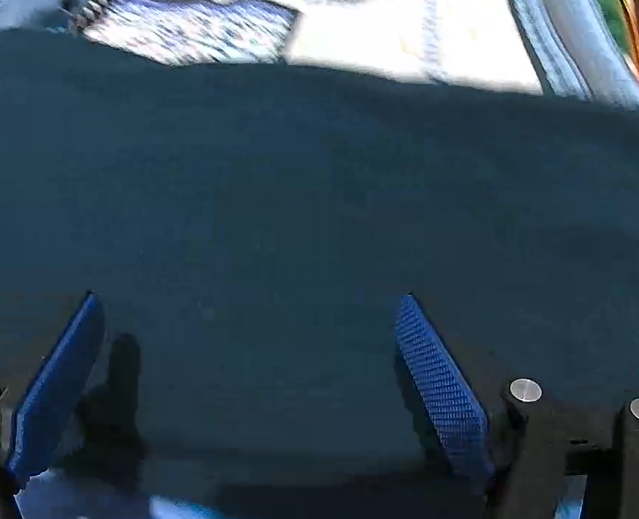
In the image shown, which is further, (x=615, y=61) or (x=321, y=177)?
(x=615, y=61)

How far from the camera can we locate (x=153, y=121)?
0.19 m

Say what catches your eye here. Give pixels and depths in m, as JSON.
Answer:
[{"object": "bed", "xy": [444, 22], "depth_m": 0.276}]

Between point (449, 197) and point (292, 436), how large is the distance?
0.11 meters

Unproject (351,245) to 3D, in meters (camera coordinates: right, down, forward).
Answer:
(0.011, -0.005, 0.163)

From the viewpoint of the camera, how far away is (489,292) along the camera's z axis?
6.11 inches

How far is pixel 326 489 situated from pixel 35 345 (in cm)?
8.7

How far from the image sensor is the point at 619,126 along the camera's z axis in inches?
7.54

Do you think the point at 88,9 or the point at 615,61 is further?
the point at 88,9

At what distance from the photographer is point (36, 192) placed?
6.62 inches

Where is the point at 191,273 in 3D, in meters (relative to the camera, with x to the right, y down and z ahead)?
(-0.044, 0.006, 0.155)

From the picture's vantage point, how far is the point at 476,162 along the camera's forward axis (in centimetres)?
18.3

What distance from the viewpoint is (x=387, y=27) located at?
0.935 ft

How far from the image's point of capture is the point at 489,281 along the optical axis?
15.7 cm

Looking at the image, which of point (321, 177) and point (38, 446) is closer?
point (38, 446)

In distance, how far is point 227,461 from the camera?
0.12m

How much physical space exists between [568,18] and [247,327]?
1.053ft

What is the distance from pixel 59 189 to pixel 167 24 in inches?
7.62
